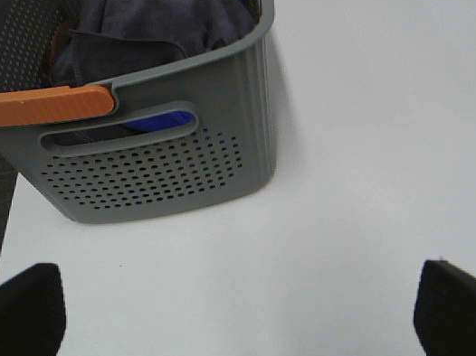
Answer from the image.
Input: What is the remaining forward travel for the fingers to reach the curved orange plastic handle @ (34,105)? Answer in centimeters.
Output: 19.3 centimeters
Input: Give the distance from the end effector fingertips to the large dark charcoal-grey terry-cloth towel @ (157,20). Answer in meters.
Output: 0.431 meters
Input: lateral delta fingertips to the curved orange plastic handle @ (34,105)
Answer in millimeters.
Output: Left by 132 millimeters
